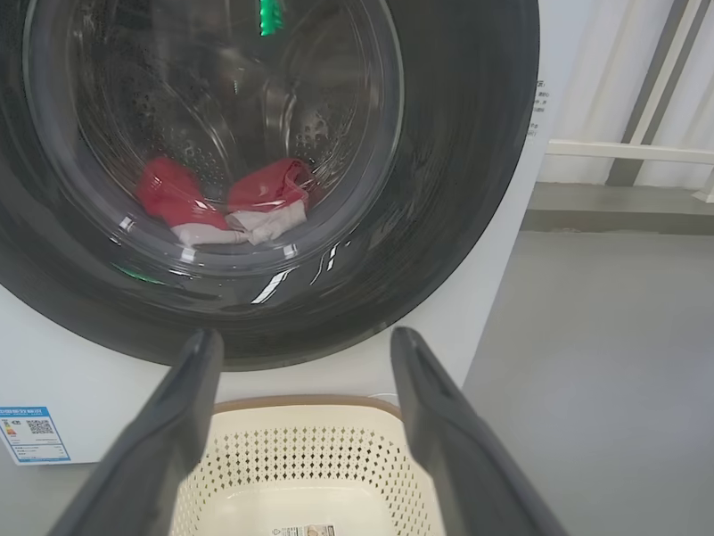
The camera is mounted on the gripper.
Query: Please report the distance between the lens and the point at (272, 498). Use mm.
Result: 556 mm.
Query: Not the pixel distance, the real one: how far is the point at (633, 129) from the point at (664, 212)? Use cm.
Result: 26.4 cm.
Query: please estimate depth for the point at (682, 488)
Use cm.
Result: 65.2 cm.
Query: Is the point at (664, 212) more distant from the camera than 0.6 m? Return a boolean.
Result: True
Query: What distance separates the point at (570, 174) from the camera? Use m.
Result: 1.504 m.
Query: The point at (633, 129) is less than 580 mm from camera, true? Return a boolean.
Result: False
